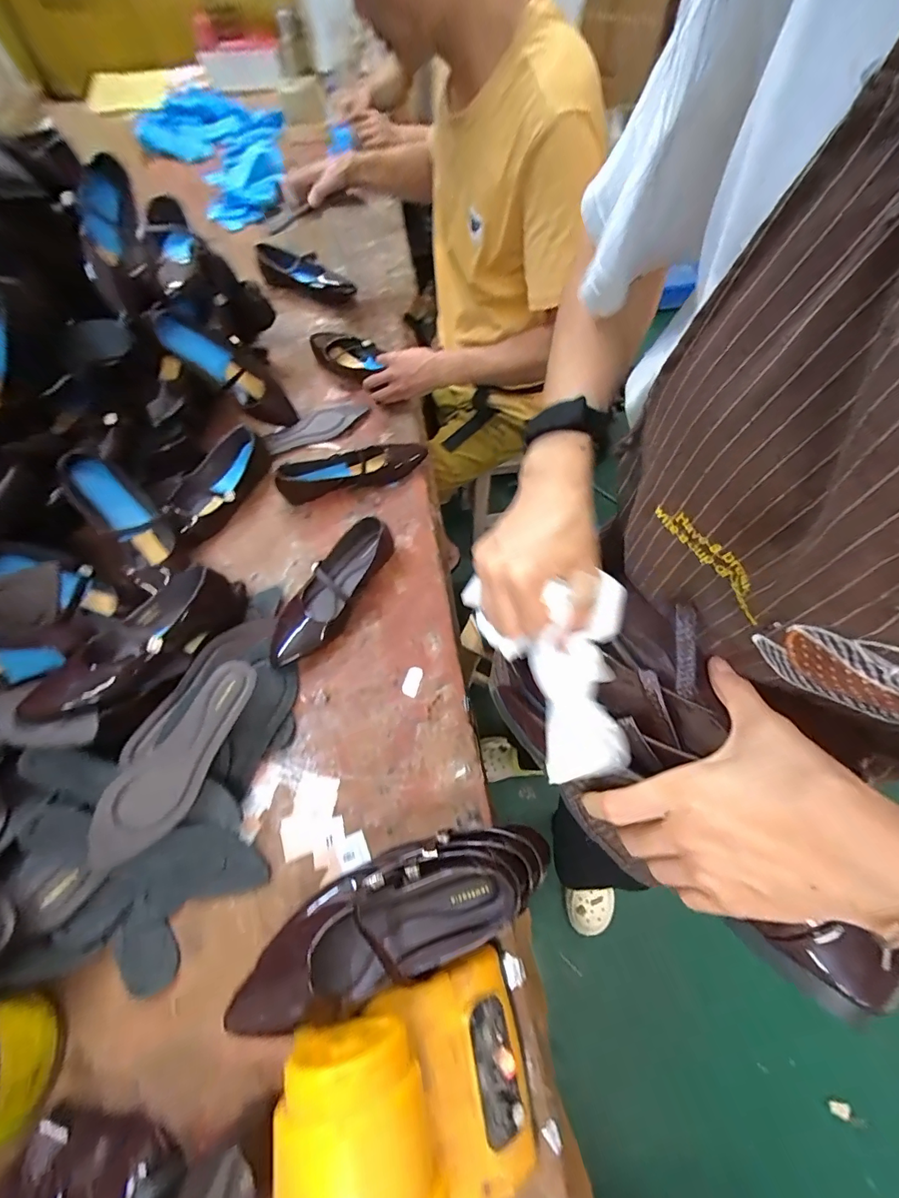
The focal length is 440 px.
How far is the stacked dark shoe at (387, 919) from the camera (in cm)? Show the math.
Edges: (224, 1021), (547, 843)
Actual size across the line of sight ≈ 37.9 cm
Apparent size = √((547 - 224)² + (1021 - 843)²) = 369 px
Distance = focal length · actual size / apparent size = 440 · 37.9 / 369 = 45.2 cm
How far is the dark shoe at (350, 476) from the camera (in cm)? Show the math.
Edges: (276, 486), (427, 455)
Actual size across the line of sight ≈ 26.4 cm
Apparent size = √((427 - 276)² + (486 - 455)²) = 154 px
Distance = focal length · actual size / apparent size = 440 · 26.4 / 154 = 75.4 cm
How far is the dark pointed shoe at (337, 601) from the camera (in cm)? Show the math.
Edges: (383, 521), (275, 667)
Actual size across the line of sight ≈ 27.1 cm
Apparent size = √((383 - 275)² + (667 - 521)²) = 182 px
Distance = focal length · actual size / apparent size = 440 · 27.1 / 182 = 65.5 cm
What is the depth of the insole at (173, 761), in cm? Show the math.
Edges: (219, 665), (110, 871)
Actual size across the line of sight ≈ 27.2 cm
Apparent size = √((219 - 110)² + (871 - 665)²) = 233 px
Distance = focal length · actual size / apparent size = 440 · 27.2 / 233 = 51.4 cm
